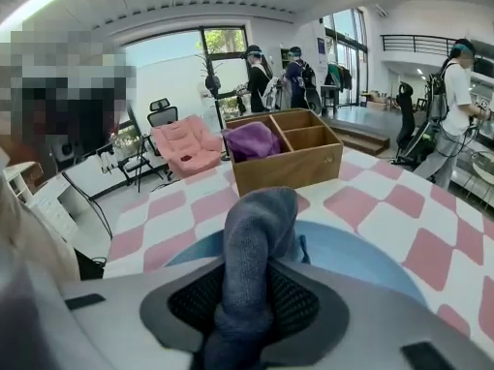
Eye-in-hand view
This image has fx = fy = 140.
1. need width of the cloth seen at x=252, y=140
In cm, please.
5.4 cm
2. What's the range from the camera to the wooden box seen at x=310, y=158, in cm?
22.7 cm
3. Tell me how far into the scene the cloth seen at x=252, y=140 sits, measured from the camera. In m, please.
0.215 m
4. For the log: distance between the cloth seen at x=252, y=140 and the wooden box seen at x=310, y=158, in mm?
100 mm
